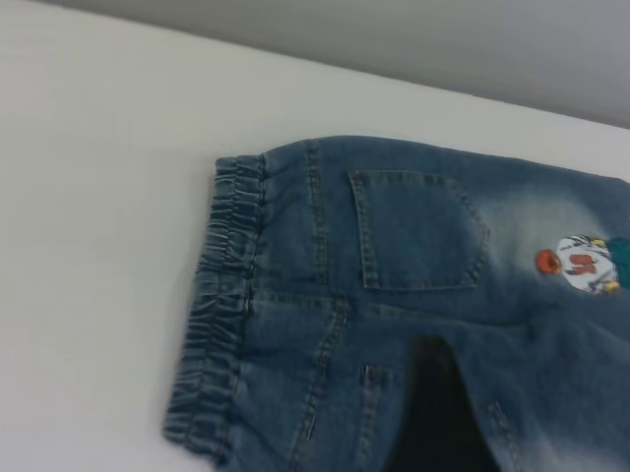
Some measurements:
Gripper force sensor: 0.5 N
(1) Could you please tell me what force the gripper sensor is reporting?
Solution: The gripper force sensor is reporting 0.5 N.
(2) Quick one: depth of the point at (x=480, y=256)? Use a full sentence.
Solution: From the viewpoint of this photo, the point at (x=480, y=256) is 569 millimeters away.
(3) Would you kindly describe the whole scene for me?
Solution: A pair of blue denim pants lies on a plain white surface, with the elastic waist toward the left. A pocket is visible near the middle, and there is a colorful cartoon-like decoration toward the right. A grey strip runs along the top of the view, and a dark blurry shape appears at the bottom.
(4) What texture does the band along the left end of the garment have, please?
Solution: Gathered, ruched elastic folds
(5) Distance between the point at (x=260, y=421) and the point at (x=158, y=44) please
Use a full sentence.
Solution: Measured point to point, the point at (x=260, y=421) and the point at (x=158, y=44) are 390 millimeters apart.
(6) What's the camera depth reading for the waistband at pixel (x=221, y=295)? Use a full sentence.
Solution: The distance between the lens and the waistband at pixel (x=221, y=295) is 460 millimeters.
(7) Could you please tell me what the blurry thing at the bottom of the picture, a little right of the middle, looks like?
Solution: It is a dark, out-of-focus shape, possibly part of the gripper.
